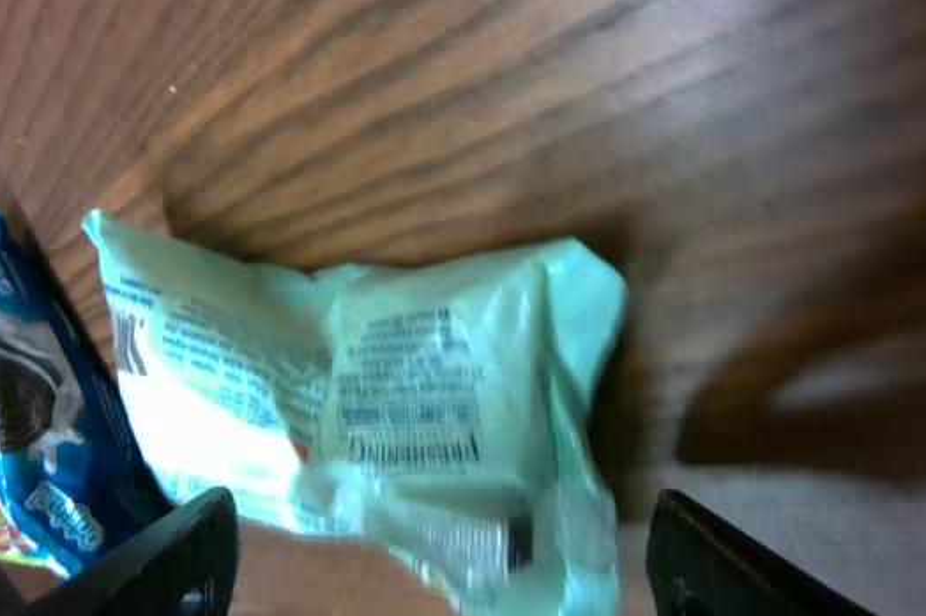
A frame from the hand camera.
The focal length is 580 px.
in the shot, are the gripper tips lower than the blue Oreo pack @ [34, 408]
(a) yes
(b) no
a
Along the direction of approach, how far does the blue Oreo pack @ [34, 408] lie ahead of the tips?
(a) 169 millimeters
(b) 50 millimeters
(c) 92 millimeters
c
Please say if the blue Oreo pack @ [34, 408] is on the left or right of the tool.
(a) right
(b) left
b
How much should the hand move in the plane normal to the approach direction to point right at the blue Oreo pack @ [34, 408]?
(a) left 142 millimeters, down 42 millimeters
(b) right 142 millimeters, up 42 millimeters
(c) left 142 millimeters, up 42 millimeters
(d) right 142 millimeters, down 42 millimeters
a
